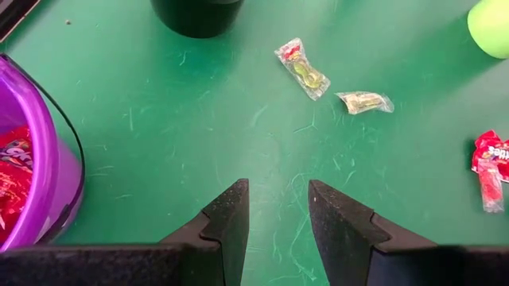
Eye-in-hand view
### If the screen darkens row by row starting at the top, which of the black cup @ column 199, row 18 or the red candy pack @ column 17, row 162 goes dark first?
the black cup

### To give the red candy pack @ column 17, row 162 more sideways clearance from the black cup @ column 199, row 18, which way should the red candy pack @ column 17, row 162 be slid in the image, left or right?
left

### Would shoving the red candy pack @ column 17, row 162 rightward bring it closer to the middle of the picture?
yes

